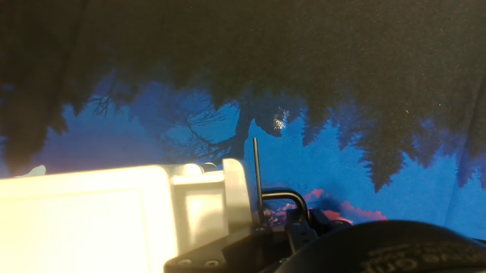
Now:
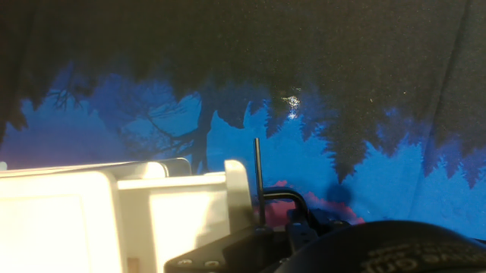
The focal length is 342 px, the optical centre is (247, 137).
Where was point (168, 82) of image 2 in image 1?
[208, 90]
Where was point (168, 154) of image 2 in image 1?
[205, 160]
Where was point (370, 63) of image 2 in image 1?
[406, 75]
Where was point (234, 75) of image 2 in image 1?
[272, 85]
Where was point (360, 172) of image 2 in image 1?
[396, 182]
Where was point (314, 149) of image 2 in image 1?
[350, 158]
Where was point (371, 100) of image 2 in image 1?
[407, 111]
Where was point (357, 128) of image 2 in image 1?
[393, 139]
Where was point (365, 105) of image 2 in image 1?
[401, 116]
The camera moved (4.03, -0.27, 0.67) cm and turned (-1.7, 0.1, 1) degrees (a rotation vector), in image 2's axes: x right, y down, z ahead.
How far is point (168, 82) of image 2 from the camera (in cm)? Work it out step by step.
Same point in image 1: (208, 90)
Lens distortion: small
Corrected for the turn = (208, 90) rotated by (1.7, -0.1, -1) degrees = (206, 80)
Parallax in x = 206 - 168 = 38 px
Pixels from centre = 206 - 247 = -41 px
Depth = (focal length × move right - pixels from centre × move ahead) / parallax = (342 × 4.03 - (-41) × 0.67) / 38 = (1378.26 - (-27.47)) / 38 = 1405.73 / 38 = 37.0 cm
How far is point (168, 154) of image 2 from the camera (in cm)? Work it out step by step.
Same point in image 1: (205, 160)
Lens distortion: small
Corrected for the turn = (205, 160) rotated by (1.7, -0.1, -1) degrees = (205, 151)
Parallax in x = 205 - 168 = 37 px
Pixels from centre = 205 - 247 = -42 px
Depth = (focal length × move right - pixels from centre × move ahead) / parallax = (342 × 4.03 - (-42) × 0.67) / 37 = (1378.26 - (-28.14)) / 37 = 1406.4 / 37 = 38.0 cm
